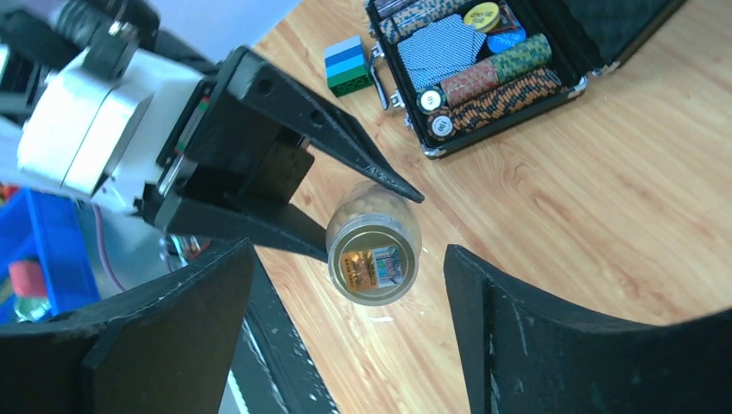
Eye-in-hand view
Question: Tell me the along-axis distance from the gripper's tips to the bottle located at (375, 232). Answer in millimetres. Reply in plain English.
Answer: Counting only the direction the gripper points, the bottle located at (375, 232) is ahead of the jaw tips by 12 millimetres.

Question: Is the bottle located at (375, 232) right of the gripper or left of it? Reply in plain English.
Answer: Measured against the claw, the bottle located at (375, 232) lies right.

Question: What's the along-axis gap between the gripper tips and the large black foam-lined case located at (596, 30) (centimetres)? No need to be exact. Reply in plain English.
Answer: The forward offset of the large black foam-lined case located at (596, 30) from the gripper's fingertips along the approach axis is 34 centimetres.

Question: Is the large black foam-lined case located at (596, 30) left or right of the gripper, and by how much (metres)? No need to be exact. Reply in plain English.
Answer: The off-center distance of the large black foam-lined case located at (596, 30) from the gripper centerline is 0.27 metres right.

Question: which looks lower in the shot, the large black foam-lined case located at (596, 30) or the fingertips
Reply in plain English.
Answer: In the shot, the fingertips appear lower than the large black foam-lined case located at (596, 30).

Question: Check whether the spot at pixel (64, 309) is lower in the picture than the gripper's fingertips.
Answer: Yes.

